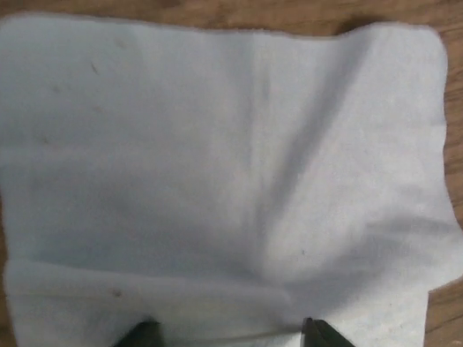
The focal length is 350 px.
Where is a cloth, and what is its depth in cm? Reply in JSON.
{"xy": [228, 185], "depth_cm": 9.7}
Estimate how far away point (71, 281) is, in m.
0.089
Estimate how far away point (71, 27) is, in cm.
7.9
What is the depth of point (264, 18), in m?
0.091
